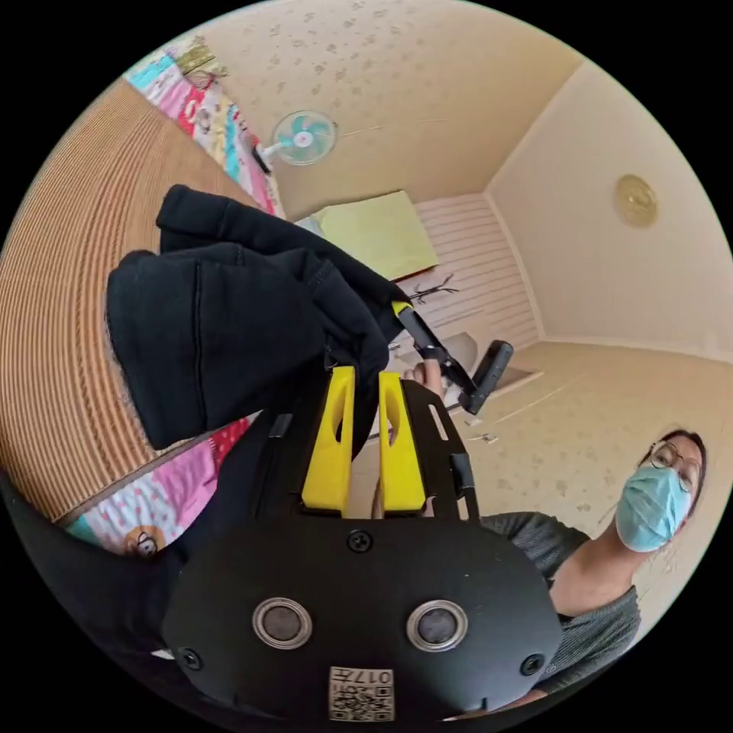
I'd like the distance from the camera to the surface at (397,527).
[A] 3.4 cm
[B] 4.9 cm
Answer: B
